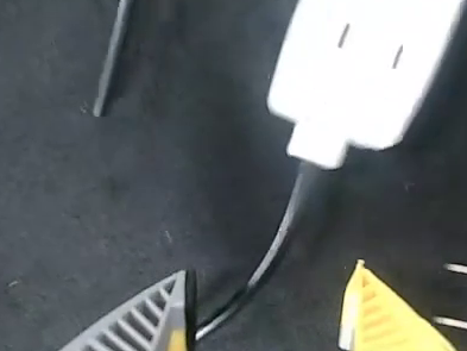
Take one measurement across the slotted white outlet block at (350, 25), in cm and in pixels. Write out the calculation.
Physical span: about 3.2 cm
Edges: (297, 5), (441, 60)
Span in pixels = sqrt((441 - 297)^2 + (60 - 5)^2) = 154 px
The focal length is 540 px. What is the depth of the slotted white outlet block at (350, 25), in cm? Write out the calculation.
Distance = focal length * physical span / span in pixels = 540 * 3.2 / 154 = 11.2 cm
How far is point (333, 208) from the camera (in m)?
0.138
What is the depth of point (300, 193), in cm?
13.7
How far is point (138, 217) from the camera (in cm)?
14.3
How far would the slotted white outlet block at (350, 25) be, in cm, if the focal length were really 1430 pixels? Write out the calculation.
Distance = focal length * physical span / span in pixels = 1430 * 3.2 / 154 = 29.7 cm
